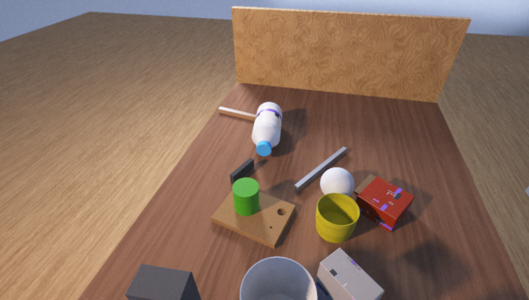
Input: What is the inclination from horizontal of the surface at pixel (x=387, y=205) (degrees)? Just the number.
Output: 0
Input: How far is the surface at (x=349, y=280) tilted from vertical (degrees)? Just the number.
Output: 90
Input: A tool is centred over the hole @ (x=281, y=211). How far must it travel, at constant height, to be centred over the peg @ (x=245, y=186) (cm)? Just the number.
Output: 5.9
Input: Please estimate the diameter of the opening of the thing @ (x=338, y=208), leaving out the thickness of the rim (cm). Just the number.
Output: 6.0
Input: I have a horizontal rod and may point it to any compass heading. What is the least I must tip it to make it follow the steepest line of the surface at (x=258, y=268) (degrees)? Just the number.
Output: 89
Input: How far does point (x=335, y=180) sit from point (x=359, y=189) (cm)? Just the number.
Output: 7.7
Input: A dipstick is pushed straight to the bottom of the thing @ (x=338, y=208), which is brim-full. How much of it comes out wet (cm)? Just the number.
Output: 4.4
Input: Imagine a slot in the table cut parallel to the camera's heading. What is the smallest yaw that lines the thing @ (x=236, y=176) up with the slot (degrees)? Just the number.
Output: 37
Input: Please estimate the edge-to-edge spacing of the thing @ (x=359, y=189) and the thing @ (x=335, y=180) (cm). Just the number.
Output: 1.5
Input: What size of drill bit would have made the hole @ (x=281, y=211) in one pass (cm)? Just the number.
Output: 1.5
